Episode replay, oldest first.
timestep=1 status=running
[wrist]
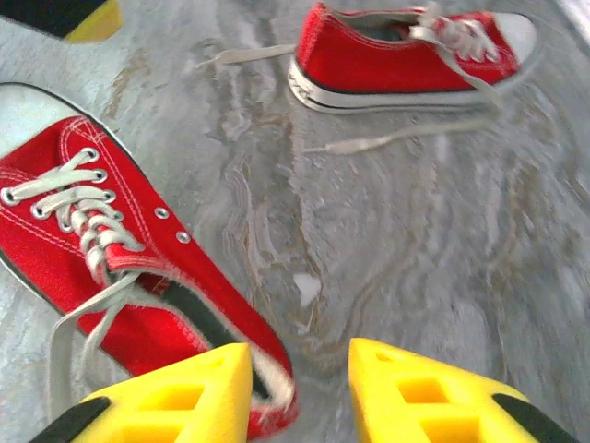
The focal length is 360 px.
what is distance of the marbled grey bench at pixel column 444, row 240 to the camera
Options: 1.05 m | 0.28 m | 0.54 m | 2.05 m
0.28 m
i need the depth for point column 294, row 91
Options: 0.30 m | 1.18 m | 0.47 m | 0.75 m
0.30 m
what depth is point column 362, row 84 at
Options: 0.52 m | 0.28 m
0.28 m
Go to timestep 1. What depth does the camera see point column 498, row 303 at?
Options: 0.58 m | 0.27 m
0.27 m
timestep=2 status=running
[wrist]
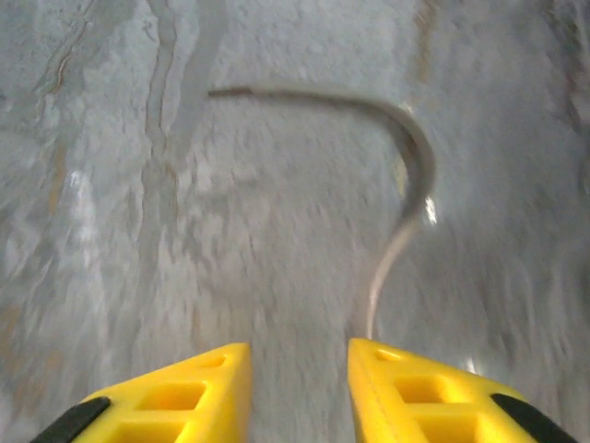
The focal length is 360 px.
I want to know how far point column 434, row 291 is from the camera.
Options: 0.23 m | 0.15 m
0.15 m
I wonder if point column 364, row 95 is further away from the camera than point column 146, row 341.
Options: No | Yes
Yes
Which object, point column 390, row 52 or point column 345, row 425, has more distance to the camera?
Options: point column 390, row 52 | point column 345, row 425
point column 390, row 52
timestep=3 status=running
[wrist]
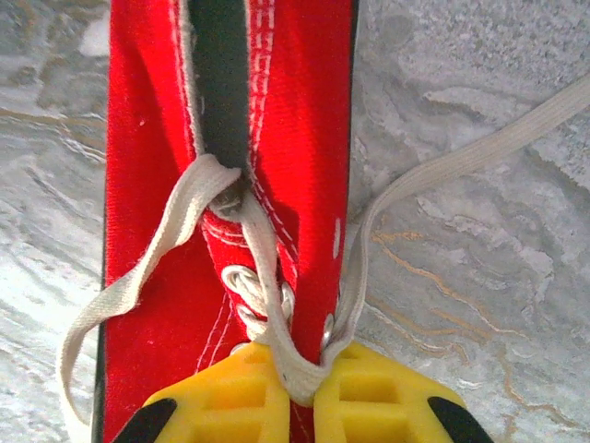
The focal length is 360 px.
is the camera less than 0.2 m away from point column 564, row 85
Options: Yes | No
Yes
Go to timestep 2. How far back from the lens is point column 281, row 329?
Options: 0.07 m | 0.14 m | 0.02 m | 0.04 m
0.14 m
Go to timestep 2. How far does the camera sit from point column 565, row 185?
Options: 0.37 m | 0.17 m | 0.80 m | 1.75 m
0.17 m
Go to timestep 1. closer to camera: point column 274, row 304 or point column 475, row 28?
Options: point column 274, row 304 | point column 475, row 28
point column 274, row 304
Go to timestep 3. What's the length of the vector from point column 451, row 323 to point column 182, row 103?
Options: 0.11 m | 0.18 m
0.11 m
